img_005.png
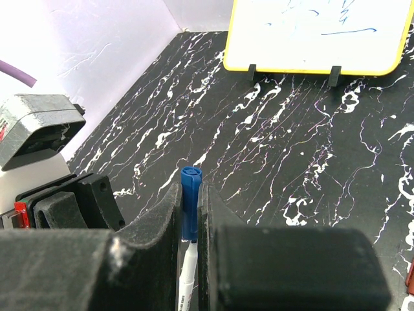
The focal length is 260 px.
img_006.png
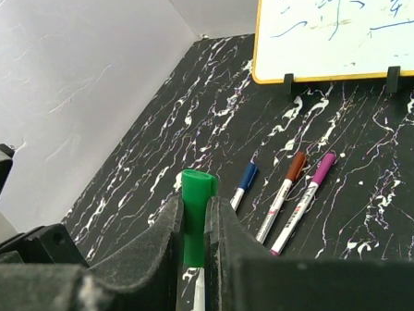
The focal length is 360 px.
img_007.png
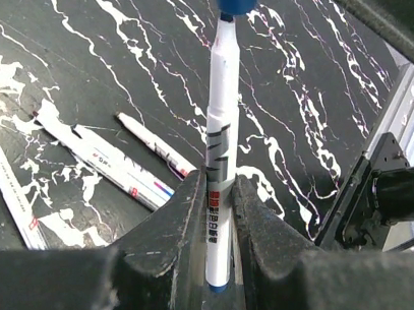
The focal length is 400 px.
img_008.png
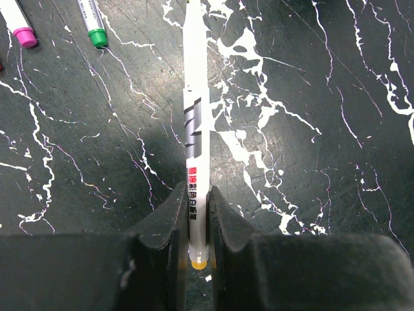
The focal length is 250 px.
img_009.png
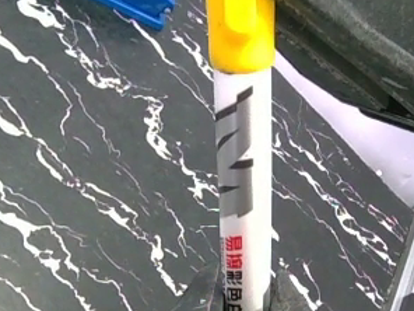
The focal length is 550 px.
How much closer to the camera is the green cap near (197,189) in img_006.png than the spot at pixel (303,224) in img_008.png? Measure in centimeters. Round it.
6 centimeters
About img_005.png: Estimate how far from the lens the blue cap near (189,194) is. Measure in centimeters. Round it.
14 centimeters
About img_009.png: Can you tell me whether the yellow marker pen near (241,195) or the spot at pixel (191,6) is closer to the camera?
the yellow marker pen near (241,195)
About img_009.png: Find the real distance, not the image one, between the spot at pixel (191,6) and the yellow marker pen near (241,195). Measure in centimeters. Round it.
56 centimeters
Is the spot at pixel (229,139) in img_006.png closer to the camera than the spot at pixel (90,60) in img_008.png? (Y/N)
N
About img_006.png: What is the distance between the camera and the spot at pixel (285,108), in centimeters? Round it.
54 centimeters
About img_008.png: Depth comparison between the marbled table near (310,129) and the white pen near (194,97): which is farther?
the marbled table
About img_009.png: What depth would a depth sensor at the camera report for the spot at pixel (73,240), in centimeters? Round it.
37 centimeters
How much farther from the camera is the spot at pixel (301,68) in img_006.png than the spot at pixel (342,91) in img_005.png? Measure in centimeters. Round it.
12 centimeters
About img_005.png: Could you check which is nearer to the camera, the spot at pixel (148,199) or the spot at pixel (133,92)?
the spot at pixel (148,199)
